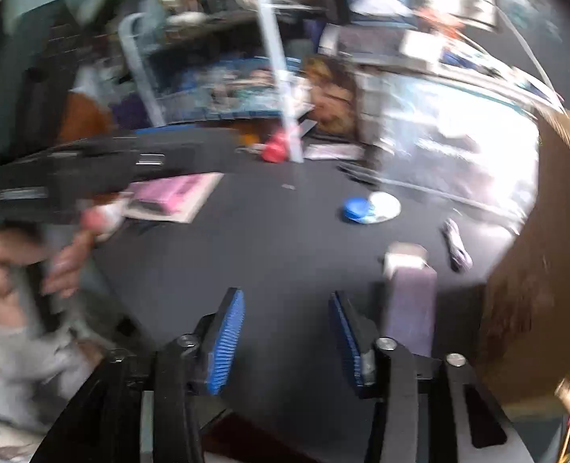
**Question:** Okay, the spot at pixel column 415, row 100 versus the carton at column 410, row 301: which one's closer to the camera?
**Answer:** carton at column 410, row 301

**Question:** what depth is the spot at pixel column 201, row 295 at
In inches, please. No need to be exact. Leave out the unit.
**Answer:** 10

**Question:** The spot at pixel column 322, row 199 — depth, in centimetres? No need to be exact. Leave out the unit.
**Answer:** 31

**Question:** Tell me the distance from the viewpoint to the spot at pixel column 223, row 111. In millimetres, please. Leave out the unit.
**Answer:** 391

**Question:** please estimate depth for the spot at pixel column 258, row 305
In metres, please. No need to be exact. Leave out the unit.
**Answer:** 0.23

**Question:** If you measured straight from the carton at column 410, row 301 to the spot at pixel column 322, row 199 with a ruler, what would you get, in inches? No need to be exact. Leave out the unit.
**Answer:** 7

